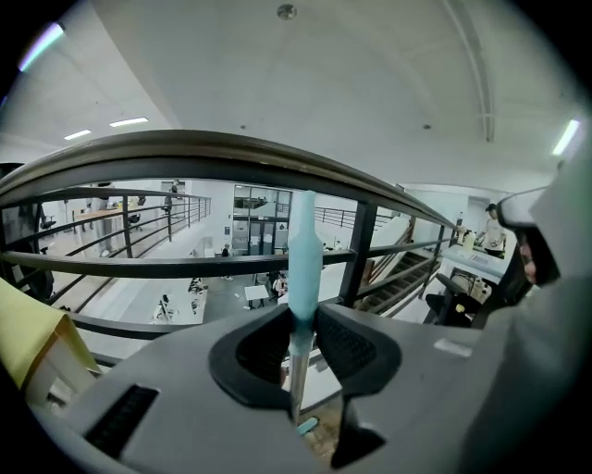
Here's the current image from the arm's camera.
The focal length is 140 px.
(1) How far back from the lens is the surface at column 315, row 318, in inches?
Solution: About 4.0in.
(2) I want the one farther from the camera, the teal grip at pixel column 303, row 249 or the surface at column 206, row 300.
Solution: The surface at column 206, row 300.
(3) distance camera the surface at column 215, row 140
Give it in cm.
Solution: About 17.6cm.
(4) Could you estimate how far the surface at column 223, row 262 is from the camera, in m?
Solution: About 0.249m.
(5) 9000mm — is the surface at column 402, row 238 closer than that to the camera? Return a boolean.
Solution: True
